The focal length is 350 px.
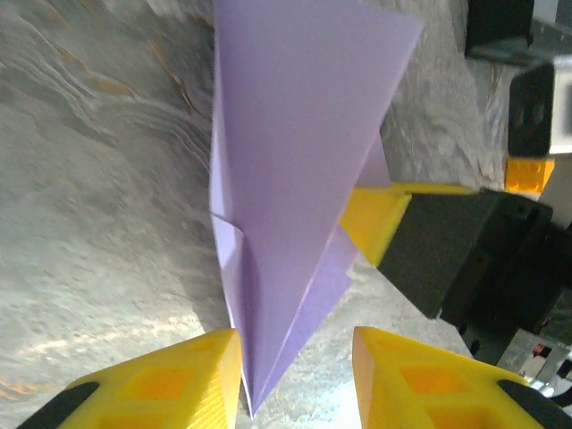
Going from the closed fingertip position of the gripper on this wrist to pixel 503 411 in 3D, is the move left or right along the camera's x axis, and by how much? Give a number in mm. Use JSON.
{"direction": "right", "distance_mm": 32}

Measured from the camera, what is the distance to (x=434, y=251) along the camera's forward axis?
0.477ft

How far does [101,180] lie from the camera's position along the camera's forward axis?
0.401ft

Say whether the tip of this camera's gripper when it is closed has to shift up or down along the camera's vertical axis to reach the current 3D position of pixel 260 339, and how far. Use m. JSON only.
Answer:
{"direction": "down", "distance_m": 0.023}

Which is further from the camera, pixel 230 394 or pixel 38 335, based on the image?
pixel 38 335

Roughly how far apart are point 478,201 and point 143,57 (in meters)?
0.137

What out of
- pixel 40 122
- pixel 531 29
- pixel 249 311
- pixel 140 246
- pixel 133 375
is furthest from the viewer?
pixel 531 29

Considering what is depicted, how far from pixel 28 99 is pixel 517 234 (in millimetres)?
182

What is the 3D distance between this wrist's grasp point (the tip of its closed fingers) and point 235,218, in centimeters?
7.3

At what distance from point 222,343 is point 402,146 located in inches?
7.32

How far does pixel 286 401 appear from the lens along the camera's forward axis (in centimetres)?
20.1

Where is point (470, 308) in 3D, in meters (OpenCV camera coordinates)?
(0.078, 0.041, 0.151)

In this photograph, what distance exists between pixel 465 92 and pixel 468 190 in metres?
0.140

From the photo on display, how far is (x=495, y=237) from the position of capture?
0.141 meters

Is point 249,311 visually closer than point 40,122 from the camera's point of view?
No

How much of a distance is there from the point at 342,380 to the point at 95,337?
0.161 metres

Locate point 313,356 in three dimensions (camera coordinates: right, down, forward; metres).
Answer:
(0.014, 0.084, 0.208)

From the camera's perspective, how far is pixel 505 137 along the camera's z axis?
319mm

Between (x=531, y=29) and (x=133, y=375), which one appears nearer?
(x=133, y=375)

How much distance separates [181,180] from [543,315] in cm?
14.3

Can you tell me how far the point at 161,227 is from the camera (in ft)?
0.454

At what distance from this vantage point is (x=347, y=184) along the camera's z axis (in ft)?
0.410

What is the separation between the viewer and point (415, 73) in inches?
8.67

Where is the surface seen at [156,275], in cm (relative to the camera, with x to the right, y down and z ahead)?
(-5.4, 2.4, 14.1)

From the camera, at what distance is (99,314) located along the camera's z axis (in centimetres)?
13.0

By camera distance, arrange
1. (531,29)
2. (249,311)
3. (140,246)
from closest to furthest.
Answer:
1. (140,246)
2. (249,311)
3. (531,29)

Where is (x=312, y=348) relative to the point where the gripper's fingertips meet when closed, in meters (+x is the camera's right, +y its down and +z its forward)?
(0.012, 0.043, 0.113)
